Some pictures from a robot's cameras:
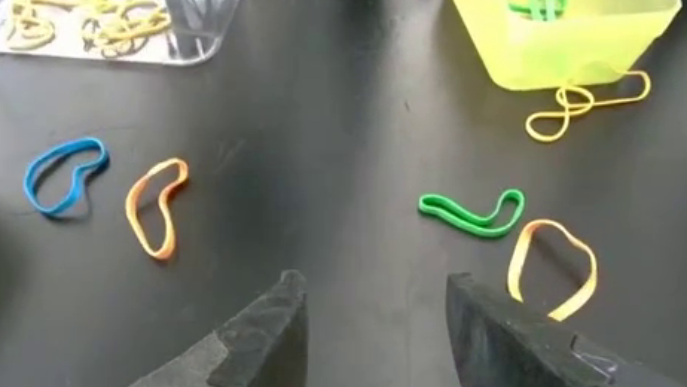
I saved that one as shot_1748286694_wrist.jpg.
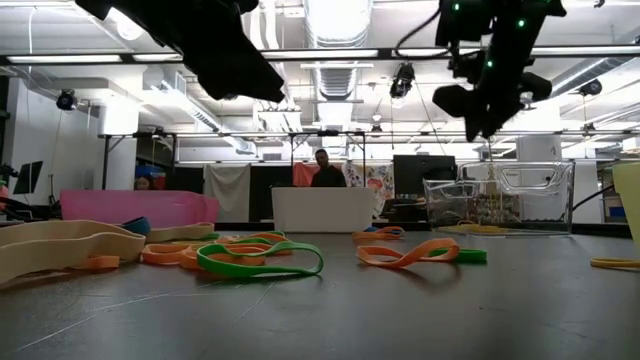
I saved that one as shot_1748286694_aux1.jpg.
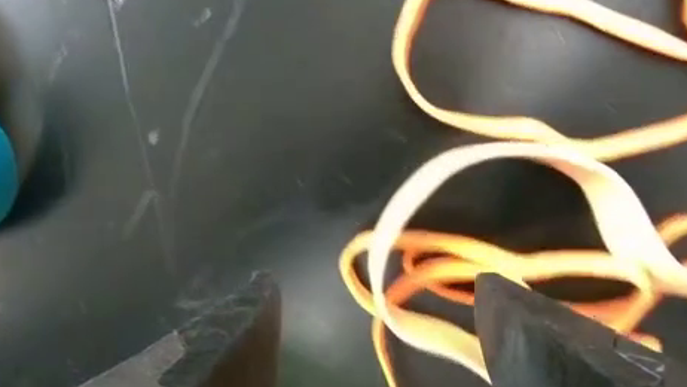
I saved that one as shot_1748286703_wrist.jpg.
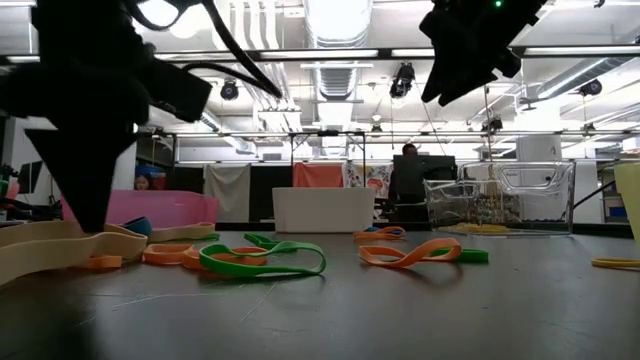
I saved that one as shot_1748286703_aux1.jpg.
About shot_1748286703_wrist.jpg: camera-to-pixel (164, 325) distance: 14.8 centimeters
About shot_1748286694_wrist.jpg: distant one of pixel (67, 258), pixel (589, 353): pixel (67, 258)
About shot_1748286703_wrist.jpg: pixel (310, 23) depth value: 12.0 centimeters
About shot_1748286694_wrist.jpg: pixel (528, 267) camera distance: 28.7 centimeters
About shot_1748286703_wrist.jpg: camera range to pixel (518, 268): 11.6 centimeters
